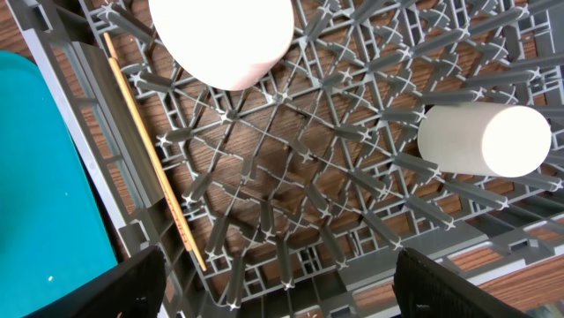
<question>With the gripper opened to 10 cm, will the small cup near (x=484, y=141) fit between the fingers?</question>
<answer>yes</answer>
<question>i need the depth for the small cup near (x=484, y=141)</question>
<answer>22.4 cm</answer>
